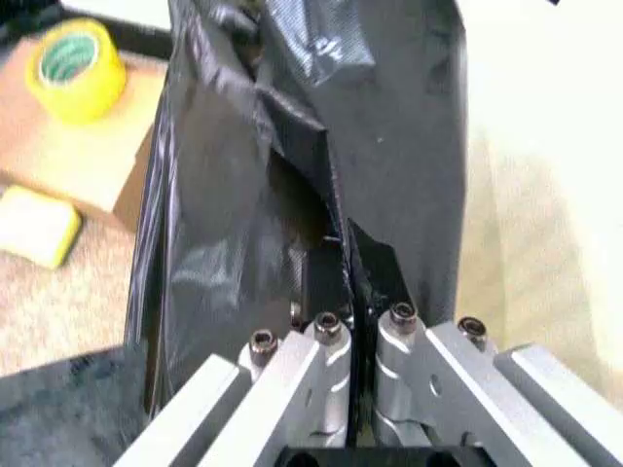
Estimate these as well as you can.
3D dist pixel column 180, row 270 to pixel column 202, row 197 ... 30 millimetres
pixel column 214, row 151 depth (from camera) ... 167 millimetres
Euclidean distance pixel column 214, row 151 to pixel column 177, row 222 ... 34 millimetres
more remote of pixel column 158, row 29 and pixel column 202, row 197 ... Pixel column 158, row 29
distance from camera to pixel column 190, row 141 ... 170 millimetres
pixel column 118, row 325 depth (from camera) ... 400 millimetres
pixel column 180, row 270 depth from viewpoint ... 150 millimetres
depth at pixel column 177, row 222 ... 158 millimetres
